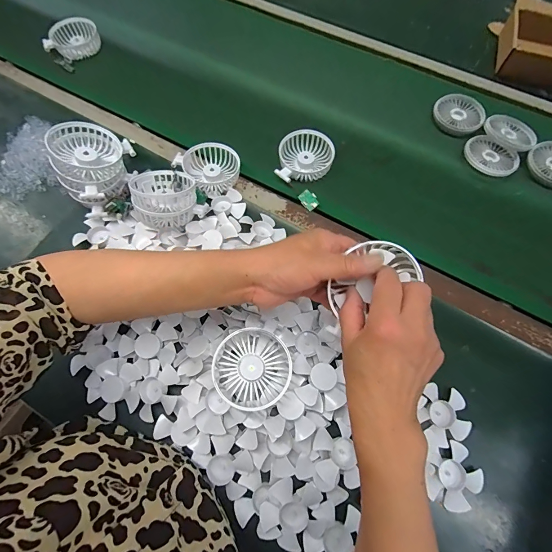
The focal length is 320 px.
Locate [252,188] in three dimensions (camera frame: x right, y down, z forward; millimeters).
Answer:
(-38, -144, 530)

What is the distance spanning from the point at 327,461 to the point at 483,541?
192mm

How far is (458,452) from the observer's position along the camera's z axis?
15.21 inches

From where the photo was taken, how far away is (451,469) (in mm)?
383

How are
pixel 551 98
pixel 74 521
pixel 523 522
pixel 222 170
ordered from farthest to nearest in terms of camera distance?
pixel 551 98
pixel 222 170
pixel 523 522
pixel 74 521

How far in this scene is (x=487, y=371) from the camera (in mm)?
420

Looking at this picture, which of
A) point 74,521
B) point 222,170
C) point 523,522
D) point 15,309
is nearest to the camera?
point 74,521

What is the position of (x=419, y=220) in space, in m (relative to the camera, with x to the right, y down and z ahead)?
(0.226, -0.087, 0.506)

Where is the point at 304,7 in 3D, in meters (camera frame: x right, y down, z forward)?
(0.062, -0.585, 0.701)

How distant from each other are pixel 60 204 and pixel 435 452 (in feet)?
2.091

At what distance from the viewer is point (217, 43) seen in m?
0.723

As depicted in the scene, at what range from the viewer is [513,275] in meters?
0.479

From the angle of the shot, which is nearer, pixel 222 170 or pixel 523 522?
pixel 523 522

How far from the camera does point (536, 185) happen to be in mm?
532

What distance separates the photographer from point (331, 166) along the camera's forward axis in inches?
21.36

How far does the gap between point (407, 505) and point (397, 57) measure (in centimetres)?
74.2

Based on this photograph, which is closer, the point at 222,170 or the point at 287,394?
the point at 287,394

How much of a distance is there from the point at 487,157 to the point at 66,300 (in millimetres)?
653

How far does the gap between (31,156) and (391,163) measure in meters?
0.600

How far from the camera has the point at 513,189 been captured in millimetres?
530

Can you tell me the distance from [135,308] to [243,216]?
23.1 centimetres

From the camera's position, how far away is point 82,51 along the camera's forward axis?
2.101 feet

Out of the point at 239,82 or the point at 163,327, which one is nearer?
the point at 163,327
